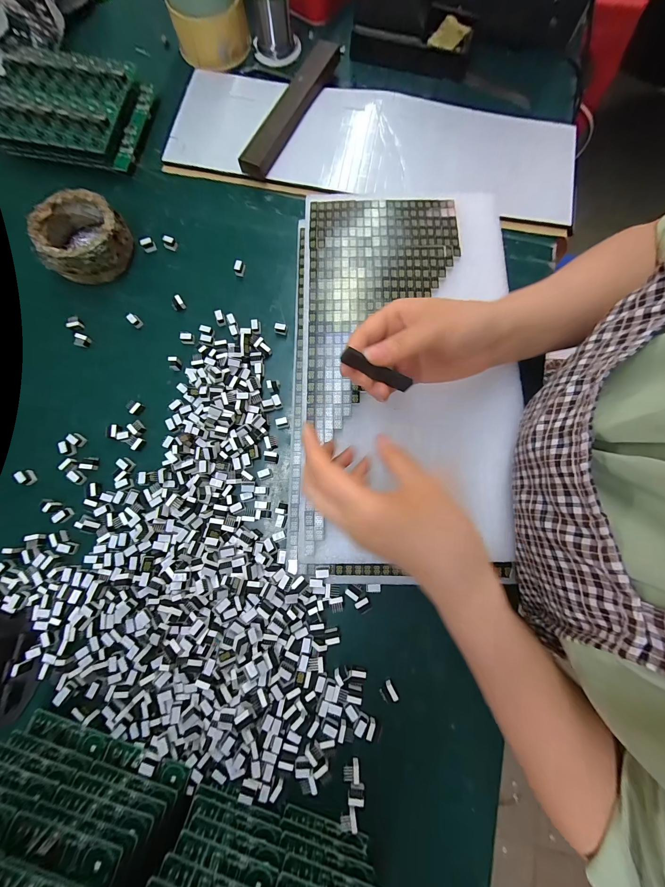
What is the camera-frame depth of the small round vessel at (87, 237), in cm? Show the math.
Edges: (28, 237), (132, 237)
Actual size across the view ≈ 11.4 cm
Size in the image = 132 − 28 = 104 px
Focal length ≈ 300 px
Depth = focal length × actual size ÷ size in the image = 300 × 11.4 ÷ 104 = 32.9 cm
